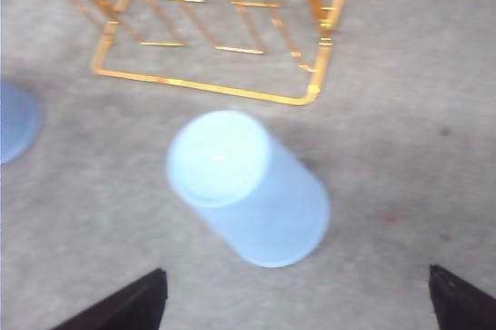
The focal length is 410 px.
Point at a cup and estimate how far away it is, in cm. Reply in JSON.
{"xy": [231, 170], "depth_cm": 21.1}
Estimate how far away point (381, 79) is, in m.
0.33
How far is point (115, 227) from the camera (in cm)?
34.0
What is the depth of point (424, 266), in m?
0.28
